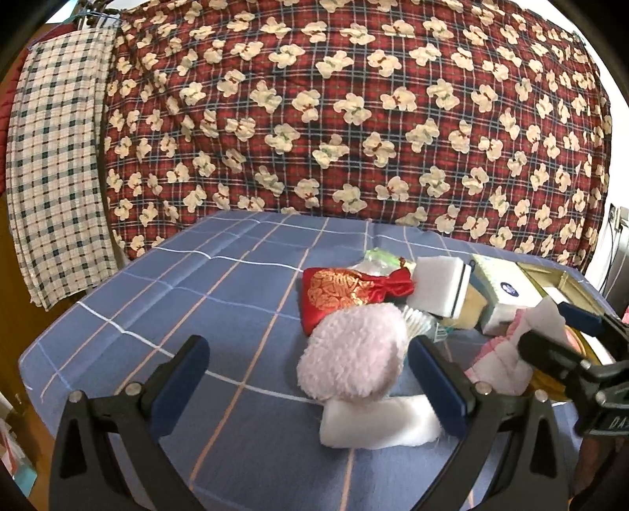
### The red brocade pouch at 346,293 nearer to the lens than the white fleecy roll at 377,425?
No.

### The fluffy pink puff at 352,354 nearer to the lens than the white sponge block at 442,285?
Yes.

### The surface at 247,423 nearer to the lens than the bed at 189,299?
Yes.

